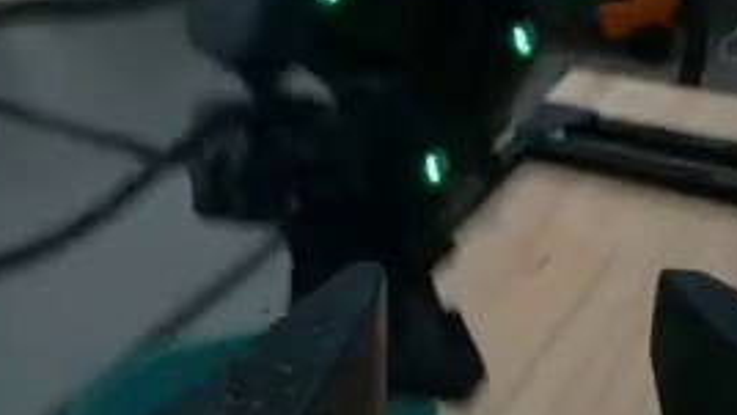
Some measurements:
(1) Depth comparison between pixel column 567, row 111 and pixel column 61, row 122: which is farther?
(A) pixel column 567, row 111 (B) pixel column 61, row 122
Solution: B
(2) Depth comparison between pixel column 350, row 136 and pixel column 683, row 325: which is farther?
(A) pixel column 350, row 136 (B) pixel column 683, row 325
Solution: A
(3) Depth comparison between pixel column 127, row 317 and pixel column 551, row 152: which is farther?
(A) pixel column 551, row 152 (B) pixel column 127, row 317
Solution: B
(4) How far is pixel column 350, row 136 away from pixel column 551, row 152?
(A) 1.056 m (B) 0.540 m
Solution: B
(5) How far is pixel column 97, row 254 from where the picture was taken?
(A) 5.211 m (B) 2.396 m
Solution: B
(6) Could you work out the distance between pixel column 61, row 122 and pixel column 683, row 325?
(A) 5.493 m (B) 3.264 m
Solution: B
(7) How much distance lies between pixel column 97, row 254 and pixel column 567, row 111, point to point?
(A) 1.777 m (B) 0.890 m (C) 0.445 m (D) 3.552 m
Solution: A
